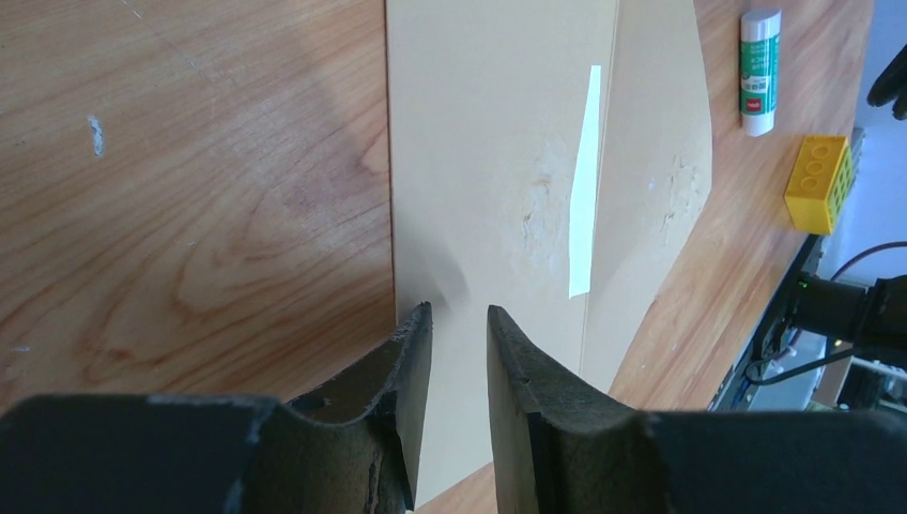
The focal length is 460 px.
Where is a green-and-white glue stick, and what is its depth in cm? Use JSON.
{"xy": [764, 66], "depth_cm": 27.4}
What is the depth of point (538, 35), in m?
0.159
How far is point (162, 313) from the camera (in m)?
0.101
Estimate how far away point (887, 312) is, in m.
0.448
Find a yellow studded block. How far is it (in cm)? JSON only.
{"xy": [820, 182], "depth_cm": 41.3}
